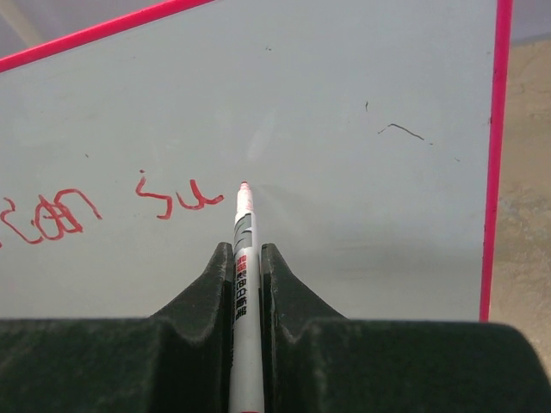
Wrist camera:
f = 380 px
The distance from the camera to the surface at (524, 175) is 0.397 meters.
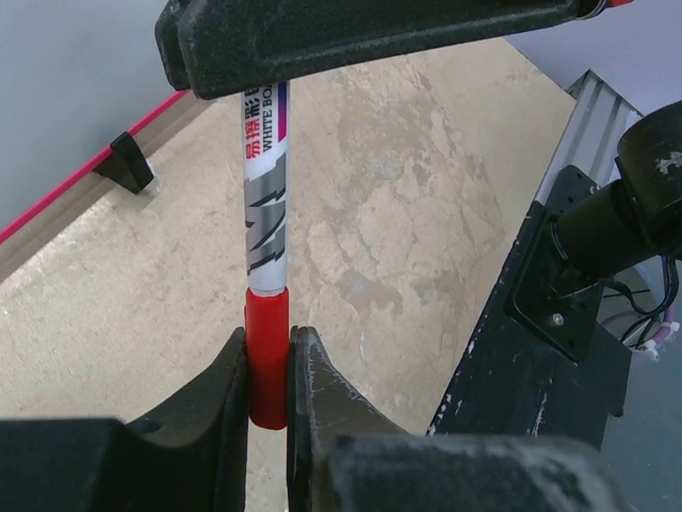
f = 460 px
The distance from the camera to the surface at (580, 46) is 0.567 meters.
